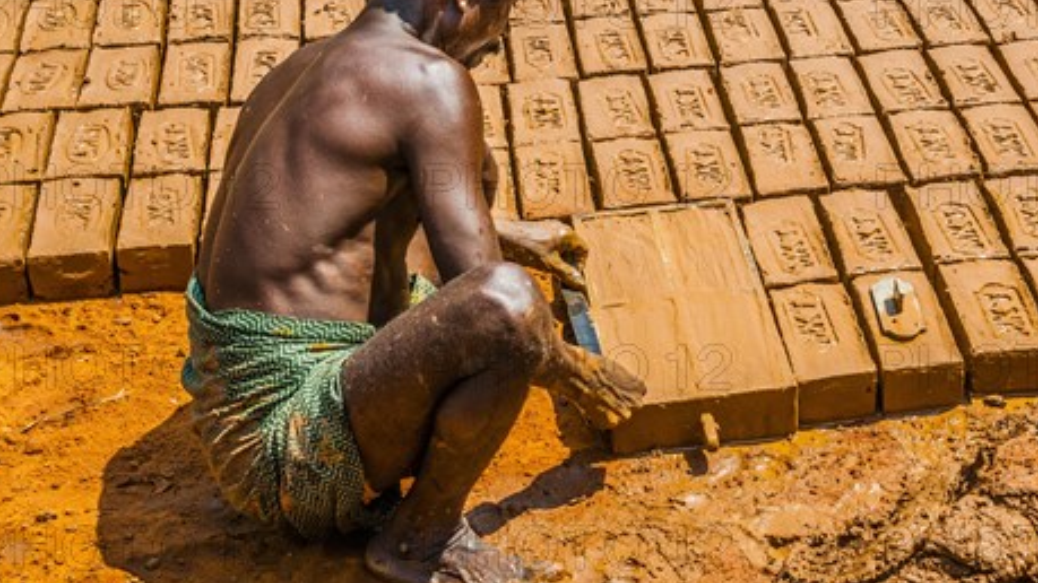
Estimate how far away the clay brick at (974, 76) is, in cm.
534.0
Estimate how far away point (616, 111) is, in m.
5.219
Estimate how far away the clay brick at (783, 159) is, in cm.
499.2
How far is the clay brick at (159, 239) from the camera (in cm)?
475.4
